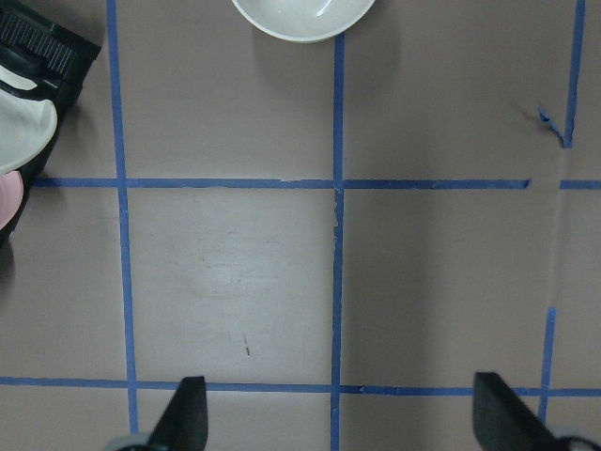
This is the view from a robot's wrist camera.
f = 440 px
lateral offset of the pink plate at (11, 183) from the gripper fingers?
left by 316 mm
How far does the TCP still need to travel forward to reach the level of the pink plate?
297 mm
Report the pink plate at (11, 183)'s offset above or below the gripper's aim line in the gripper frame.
up by 69 mm
